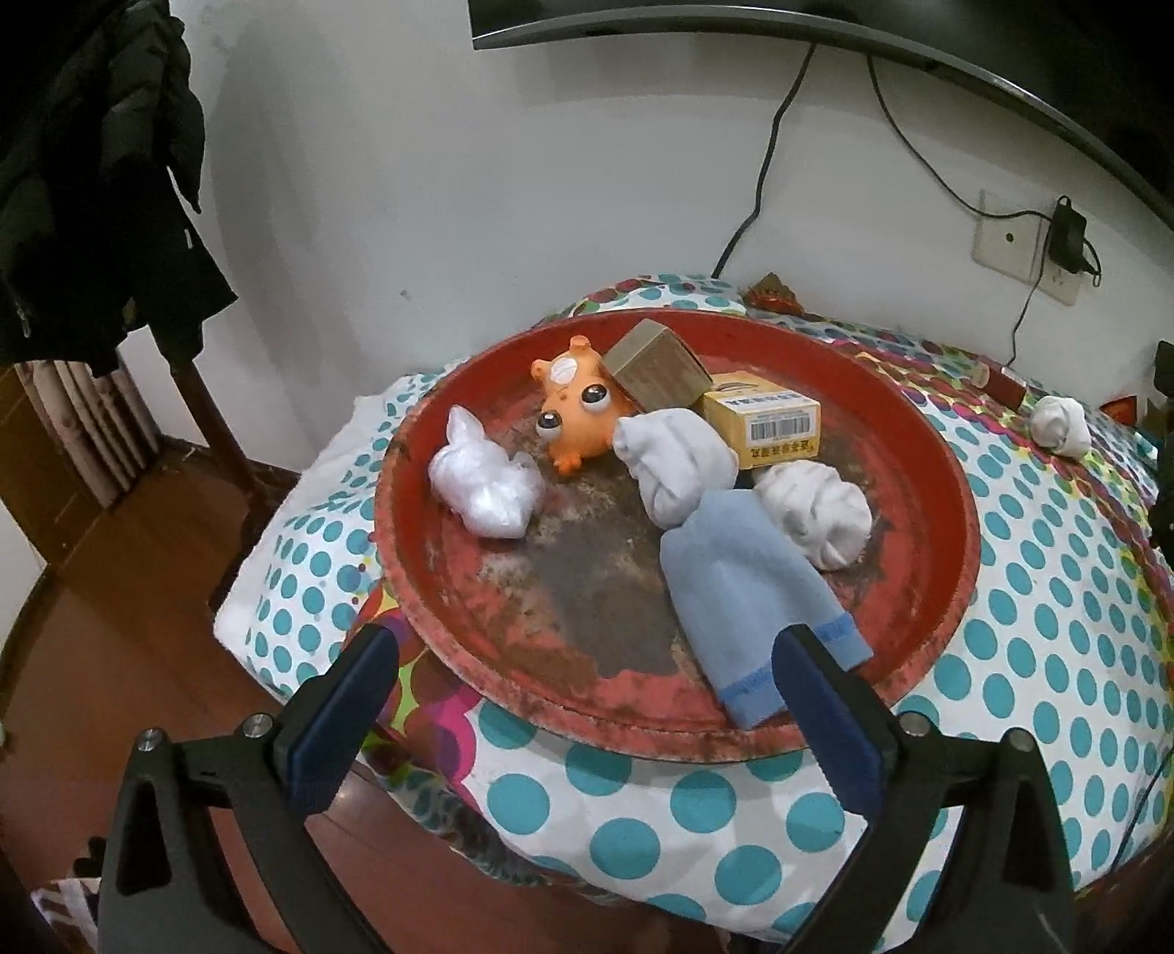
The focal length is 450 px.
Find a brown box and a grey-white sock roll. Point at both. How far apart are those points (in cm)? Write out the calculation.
Brown box: pixel (657, 363), depth ≈ 23.3 cm
Grey-white sock roll: pixel (676, 462), depth ≈ 19.9 cm
Offset across the image ≈ 5.6 cm
Depth offset = 23.3 − 19.9 = 3.4 cm
Straight-line distance = √(offset across the image² + depth offset²) = √(5.6² + 3.4²) = 6.6 cm
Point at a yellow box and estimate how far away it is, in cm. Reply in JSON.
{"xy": [767, 425], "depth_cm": 21.0}
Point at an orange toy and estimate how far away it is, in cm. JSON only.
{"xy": [577, 422], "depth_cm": 24.6}
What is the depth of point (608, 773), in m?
0.15
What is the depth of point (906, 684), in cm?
11.9
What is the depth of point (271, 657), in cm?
33.0
